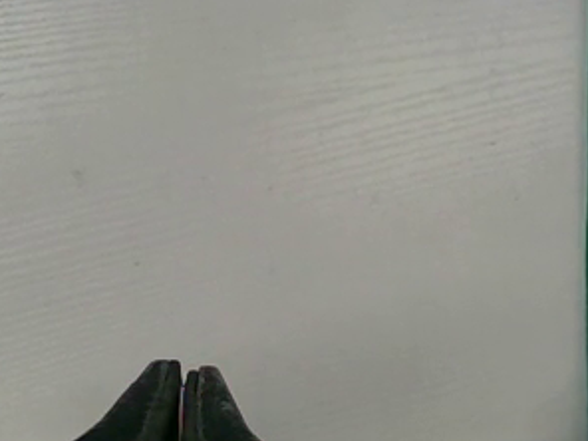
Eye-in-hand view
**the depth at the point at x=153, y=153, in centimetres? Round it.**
30

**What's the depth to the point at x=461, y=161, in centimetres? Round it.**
34

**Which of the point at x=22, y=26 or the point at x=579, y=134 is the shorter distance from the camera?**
point at x=22, y=26

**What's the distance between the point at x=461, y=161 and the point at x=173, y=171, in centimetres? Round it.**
13

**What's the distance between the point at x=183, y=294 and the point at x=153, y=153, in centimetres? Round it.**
6

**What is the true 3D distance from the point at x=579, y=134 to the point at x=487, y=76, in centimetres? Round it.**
5

